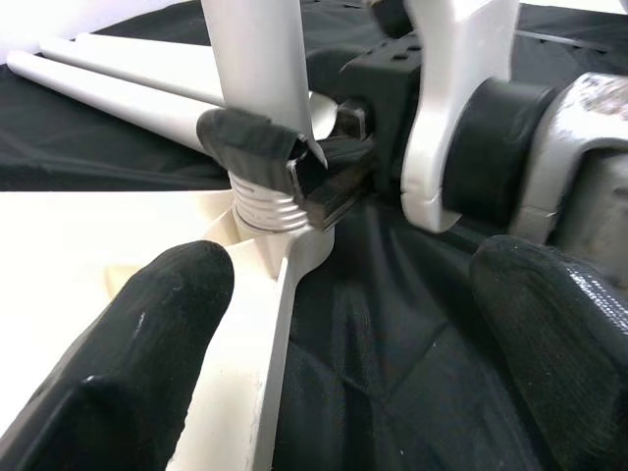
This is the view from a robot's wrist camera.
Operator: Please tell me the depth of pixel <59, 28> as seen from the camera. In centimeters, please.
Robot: That's 41.6 cm.
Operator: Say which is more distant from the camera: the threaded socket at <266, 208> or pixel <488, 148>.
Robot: It's the threaded socket at <266, 208>.
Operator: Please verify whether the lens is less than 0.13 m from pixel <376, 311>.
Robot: no
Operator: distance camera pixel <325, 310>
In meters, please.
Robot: That's 0.188 m.
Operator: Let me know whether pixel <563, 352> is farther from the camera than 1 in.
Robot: yes
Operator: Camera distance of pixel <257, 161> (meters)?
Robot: Approximately 0.141 m.
